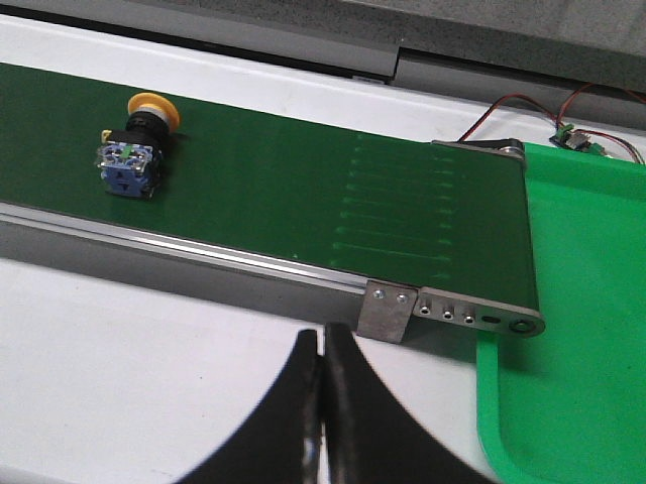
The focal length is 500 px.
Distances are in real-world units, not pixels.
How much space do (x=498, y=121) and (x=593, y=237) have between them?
0.171 meters

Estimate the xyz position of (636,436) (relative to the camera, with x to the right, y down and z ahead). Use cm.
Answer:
(21.0, 13.7, 33.1)

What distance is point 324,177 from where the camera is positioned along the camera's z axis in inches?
14.84

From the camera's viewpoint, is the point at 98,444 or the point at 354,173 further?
the point at 354,173

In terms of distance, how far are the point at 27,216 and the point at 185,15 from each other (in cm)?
31.9

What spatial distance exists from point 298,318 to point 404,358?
0.083 metres

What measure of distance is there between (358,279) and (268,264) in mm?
60

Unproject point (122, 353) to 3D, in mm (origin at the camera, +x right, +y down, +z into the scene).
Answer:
(-136, 85, 346)

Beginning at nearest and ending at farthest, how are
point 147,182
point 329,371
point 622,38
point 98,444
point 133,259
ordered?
point 329,371
point 98,444
point 147,182
point 133,259
point 622,38

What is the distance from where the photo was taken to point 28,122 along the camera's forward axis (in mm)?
389

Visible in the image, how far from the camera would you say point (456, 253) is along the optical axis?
337mm

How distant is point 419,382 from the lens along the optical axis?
0.350 meters

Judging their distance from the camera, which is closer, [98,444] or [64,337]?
[98,444]

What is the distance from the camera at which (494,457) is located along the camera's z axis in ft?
0.950

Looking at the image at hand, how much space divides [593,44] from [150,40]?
1.589ft

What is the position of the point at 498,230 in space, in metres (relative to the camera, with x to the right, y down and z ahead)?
(0.126, 0.000, 0.354)

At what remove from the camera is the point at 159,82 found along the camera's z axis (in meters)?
0.554

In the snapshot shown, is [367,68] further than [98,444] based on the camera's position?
Yes

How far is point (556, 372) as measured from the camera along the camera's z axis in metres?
0.358

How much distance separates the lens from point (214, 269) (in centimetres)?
34.3

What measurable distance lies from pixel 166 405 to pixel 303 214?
156 millimetres

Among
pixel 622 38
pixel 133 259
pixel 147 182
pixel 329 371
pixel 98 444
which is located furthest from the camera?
pixel 622 38

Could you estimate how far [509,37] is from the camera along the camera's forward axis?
19.64 inches
